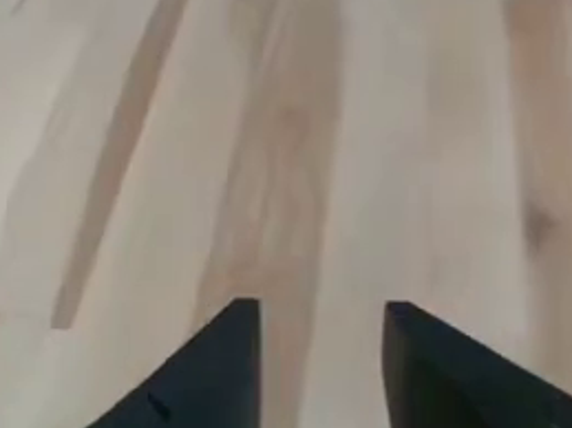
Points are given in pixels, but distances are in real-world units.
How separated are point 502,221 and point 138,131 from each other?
171 millimetres

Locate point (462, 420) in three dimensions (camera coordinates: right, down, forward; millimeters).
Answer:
(18, 21, 76)

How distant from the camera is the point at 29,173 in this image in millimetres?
311

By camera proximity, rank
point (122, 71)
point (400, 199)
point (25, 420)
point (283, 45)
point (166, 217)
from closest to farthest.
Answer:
point (25, 420) → point (166, 217) → point (400, 199) → point (122, 71) → point (283, 45)

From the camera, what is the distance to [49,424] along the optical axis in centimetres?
24.6

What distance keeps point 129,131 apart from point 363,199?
11.2cm

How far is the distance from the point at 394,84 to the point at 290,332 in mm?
155

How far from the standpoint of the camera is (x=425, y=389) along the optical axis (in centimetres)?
8.7

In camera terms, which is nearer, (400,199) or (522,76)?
(400,199)

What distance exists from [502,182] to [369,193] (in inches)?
2.57

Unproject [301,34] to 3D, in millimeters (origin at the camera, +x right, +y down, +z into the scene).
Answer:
(8, -97, 388)

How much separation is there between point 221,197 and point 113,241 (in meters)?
0.05

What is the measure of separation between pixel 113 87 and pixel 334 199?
12.2 cm

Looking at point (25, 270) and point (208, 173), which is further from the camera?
point (208, 173)

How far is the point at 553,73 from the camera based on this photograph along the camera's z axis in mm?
392

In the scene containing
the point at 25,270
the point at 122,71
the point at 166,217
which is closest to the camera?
the point at 25,270

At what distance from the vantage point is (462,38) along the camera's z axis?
403 millimetres

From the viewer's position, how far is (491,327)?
292mm

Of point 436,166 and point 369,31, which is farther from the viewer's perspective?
point 369,31

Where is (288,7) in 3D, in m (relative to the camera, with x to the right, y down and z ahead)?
(0.001, -0.116, 0.402)

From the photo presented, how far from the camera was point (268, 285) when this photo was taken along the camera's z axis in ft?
0.95

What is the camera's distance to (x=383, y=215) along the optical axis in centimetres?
32.0

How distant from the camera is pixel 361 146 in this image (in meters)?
0.34
